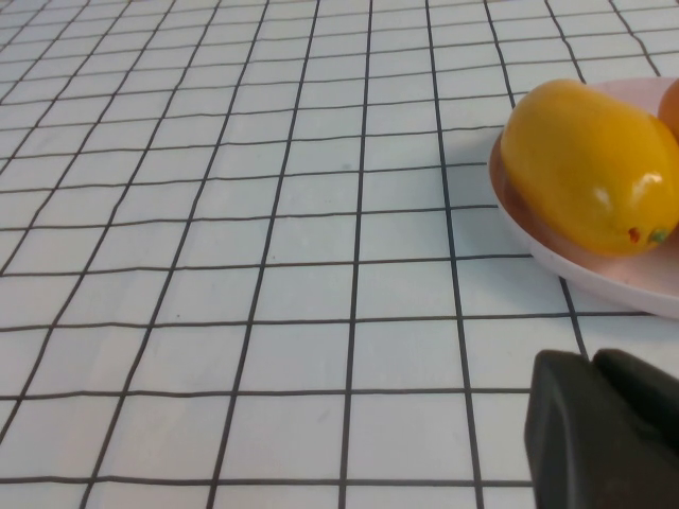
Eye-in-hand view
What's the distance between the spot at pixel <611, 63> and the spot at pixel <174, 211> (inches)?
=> 12.1 inches
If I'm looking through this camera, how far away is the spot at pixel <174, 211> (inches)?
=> 15.0 inches
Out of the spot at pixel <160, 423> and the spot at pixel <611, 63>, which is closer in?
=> The spot at pixel <160, 423>
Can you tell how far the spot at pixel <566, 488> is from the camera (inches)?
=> 3.4 inches
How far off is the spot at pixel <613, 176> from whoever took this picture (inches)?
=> 10.4 inches
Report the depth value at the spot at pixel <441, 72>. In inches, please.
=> 18.3 inches
